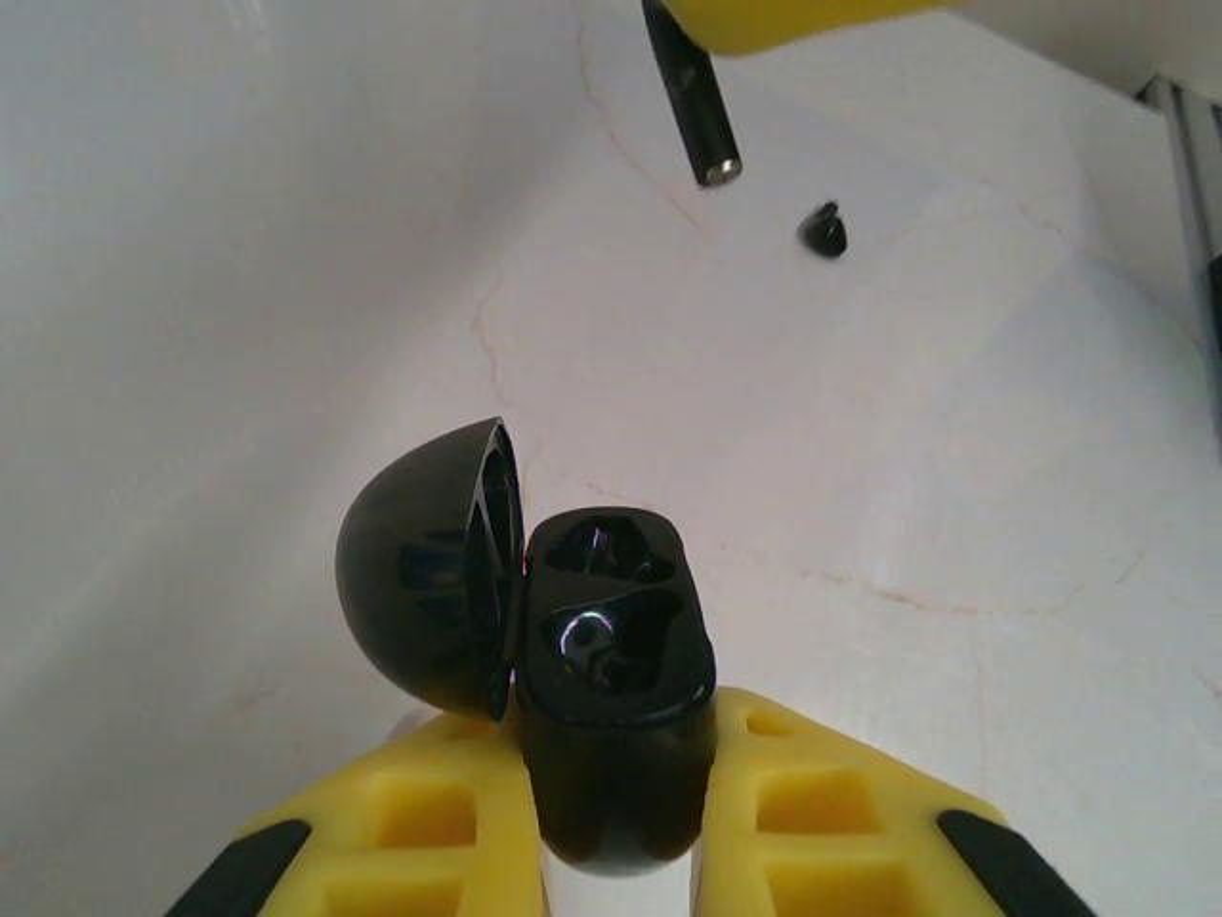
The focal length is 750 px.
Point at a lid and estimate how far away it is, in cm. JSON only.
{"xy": [430, 535], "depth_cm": 7.7}
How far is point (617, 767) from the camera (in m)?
0.069
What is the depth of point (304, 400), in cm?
19.8
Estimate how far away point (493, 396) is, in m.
0.215
